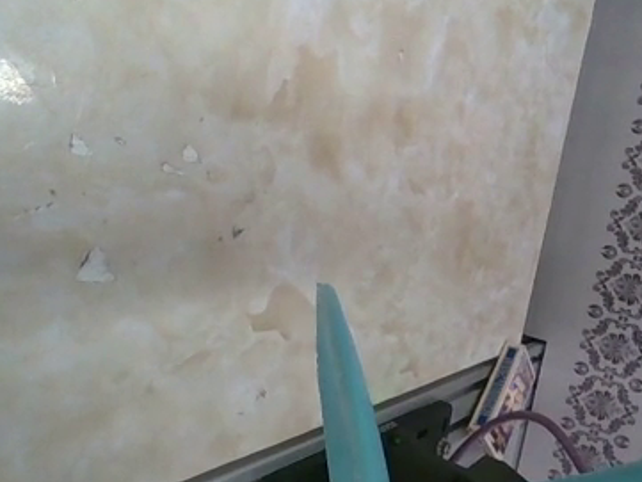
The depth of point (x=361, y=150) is 37 centimeters.
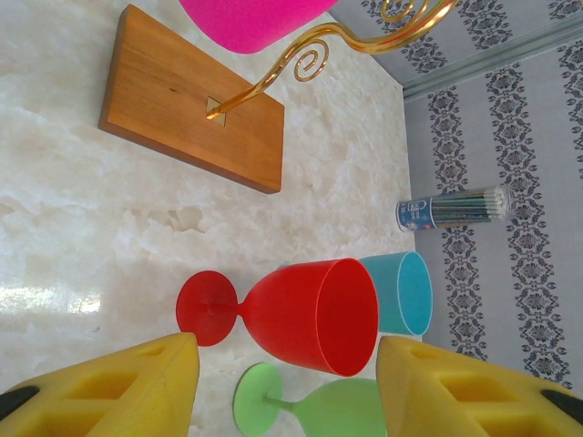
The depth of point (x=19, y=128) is 26 centimeters.
